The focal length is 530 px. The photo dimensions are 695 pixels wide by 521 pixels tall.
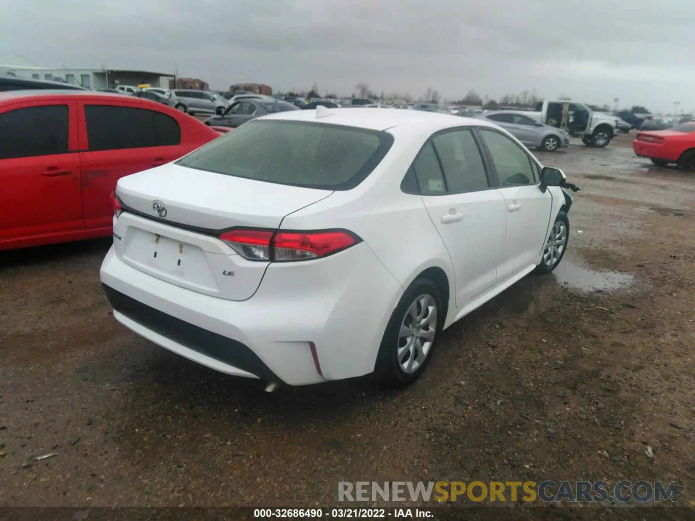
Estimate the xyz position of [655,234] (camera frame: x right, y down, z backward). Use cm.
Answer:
(436, -37, -751)

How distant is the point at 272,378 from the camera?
2541 mm

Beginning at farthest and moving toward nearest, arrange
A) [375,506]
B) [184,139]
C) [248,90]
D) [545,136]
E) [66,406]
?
[248,90] > [545,136] > [184,139] > [66,406] > [375,506]

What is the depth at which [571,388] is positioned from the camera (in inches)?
133

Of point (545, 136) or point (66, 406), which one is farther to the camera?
point (545, 136)

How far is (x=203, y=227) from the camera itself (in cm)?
249

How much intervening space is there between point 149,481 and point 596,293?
425 cm

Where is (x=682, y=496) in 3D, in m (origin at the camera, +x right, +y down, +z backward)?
(1.58, 1.11, -2.49)

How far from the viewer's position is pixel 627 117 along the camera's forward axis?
47.3m

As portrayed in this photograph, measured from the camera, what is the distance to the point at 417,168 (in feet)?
10.2

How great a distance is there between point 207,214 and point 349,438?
1350mm

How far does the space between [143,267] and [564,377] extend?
8.86 feet

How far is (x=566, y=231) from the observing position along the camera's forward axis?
5.48 metres

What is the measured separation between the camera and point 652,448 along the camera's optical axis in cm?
282

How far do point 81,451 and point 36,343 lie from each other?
130cm

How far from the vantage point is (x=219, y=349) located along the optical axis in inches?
99.8

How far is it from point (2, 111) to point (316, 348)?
3.79 m

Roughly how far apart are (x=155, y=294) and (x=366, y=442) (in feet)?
4.31

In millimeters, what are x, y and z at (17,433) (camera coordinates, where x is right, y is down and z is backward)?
(-1643, 862, -2639)

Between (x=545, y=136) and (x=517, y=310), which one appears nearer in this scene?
(x=517, y=310)

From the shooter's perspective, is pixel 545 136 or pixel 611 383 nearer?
pixel 611 383

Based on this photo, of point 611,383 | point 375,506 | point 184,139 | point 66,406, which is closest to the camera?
point 375,506

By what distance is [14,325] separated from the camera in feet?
12.3
